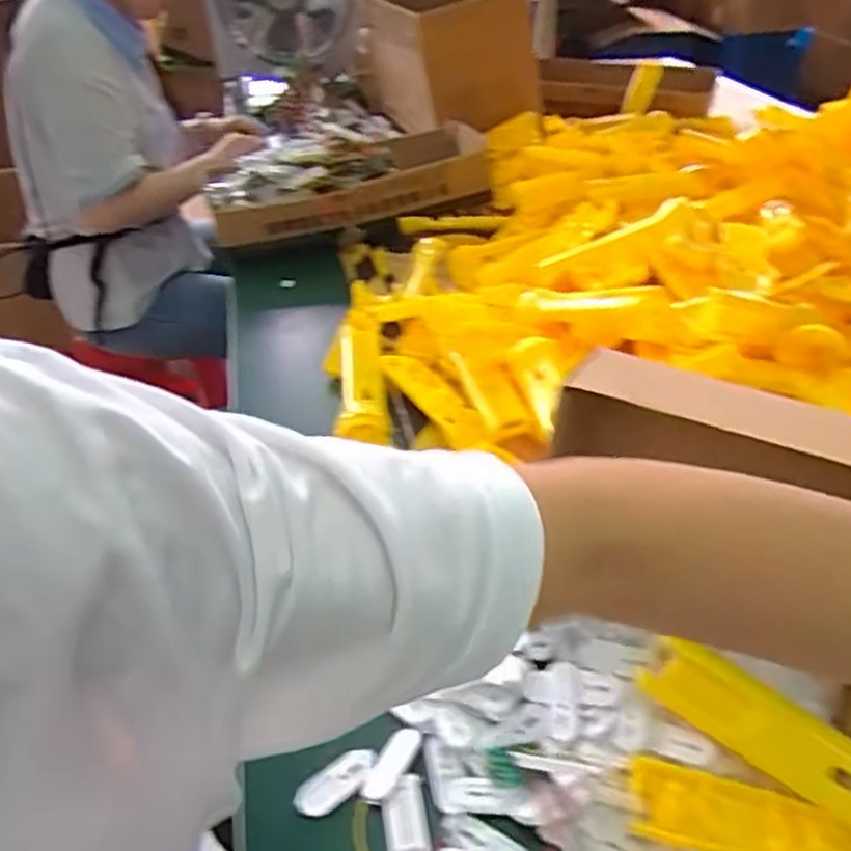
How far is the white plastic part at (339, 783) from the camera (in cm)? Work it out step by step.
Opposite edges: (297, 812), (376, 754)
Real size: about 6.0 cm
Size in the image = sqrt((376 - 297)^2 + (812 - 754)^2) = 98 px
Focal length: about 730 px
Distance = focal length * real size / size in the image = 730 * 6.0 / 98 = 44.7 cm
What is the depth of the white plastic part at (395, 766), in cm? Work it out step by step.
Opposite edges: (413, 728), (369, 803)
Real size: about 5.4 cm
Size in the image = sqrt((413 - 369)^2 + (803 - 728)^2) = 87 px
Distance = focal length * real size / size in the image = 730 * 5.4 / 87 = 45.3 cm
